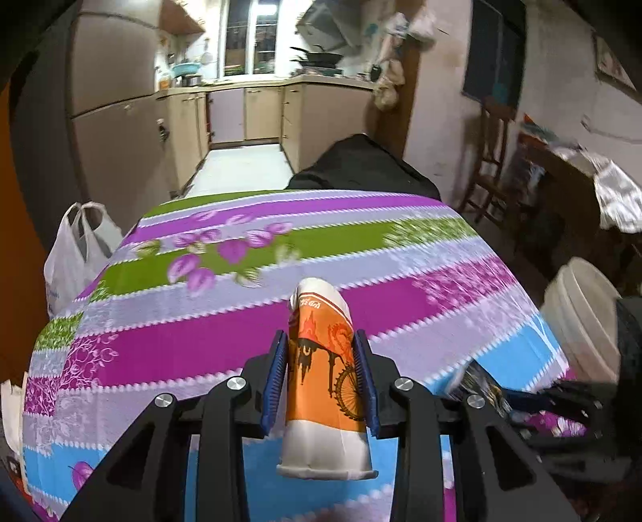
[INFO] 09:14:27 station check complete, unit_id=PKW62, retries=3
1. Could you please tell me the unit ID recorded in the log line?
PKW62
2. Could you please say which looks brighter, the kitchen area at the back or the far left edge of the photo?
The kitchen area at the back
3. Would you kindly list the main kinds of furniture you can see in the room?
Tables, a wooden chair and kitchen cabinets
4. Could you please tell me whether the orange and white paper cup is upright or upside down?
Upside down
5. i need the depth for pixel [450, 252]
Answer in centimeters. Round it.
32
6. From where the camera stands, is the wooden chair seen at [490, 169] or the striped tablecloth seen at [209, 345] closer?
striped tablecloth
